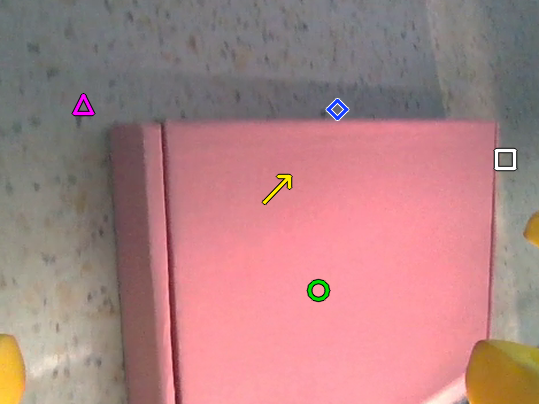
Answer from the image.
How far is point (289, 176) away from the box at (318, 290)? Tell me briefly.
roughly 1.7 inches

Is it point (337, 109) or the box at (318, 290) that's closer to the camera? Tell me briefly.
The nearer one is the box at (318, 290).

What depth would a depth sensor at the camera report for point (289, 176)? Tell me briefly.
Roughly 5.7 inches from the viewpoint.

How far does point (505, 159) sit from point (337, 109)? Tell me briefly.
About 6.9 inches, straight-line.

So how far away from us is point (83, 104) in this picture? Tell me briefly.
That's 5.0 inches.

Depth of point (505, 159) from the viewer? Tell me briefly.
Estimated at 12.4 inches.

